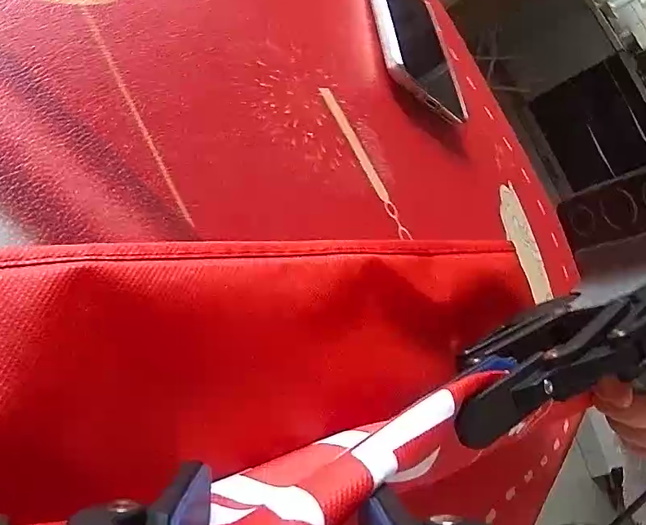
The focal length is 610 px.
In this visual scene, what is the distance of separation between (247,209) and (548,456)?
0.246 m

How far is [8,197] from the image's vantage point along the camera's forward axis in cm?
15.4

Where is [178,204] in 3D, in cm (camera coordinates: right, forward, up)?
(-4.8, 20.1, 2.0)

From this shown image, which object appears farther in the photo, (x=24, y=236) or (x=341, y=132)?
(x=341, y=132)

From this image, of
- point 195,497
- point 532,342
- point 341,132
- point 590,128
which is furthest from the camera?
point 590,128

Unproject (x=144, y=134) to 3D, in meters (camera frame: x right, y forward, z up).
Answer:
(-0.060, 0.203, 0.045)

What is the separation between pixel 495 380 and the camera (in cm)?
20.6

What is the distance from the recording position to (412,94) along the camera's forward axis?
0.393 meters

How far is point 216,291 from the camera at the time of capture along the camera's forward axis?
0.552ft

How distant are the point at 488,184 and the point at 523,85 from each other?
2836 millimetres

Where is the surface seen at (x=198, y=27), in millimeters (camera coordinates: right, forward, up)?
(-53, 253, 105)

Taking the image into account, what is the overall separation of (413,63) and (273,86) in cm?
15.5

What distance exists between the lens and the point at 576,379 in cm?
19.9

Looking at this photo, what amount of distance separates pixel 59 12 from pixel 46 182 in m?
0.077

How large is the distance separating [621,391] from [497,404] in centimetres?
9.7

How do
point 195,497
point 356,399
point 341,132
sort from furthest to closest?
point 341,132, point 356,399, point 195,497

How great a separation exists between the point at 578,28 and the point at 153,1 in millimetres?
3074

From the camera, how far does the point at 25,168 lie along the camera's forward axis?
162 mm

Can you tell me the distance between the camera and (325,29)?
1.134ft

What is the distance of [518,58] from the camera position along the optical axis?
2.941m

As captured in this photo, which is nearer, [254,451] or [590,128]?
[254,451]

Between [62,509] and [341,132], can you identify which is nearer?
[62,509]

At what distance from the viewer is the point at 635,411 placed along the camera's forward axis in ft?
0.856
